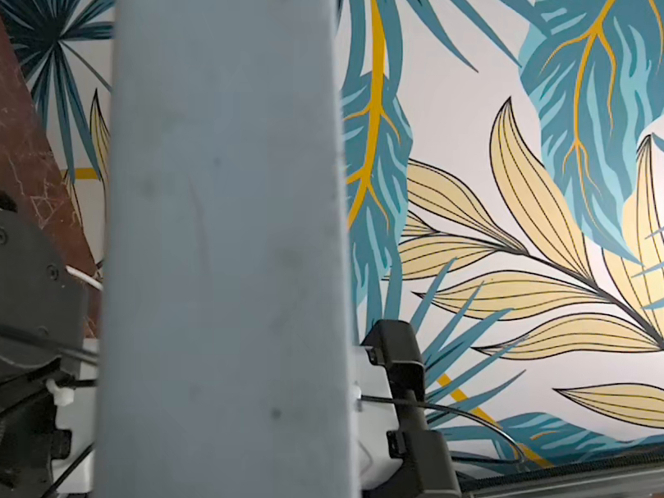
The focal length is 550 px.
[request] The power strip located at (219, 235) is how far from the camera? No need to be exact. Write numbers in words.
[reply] six centimetres
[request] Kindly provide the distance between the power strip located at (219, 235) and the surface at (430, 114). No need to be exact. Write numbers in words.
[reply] sixty-nine centimetres
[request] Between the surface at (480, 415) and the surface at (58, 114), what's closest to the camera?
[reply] the surface at (58, 114)
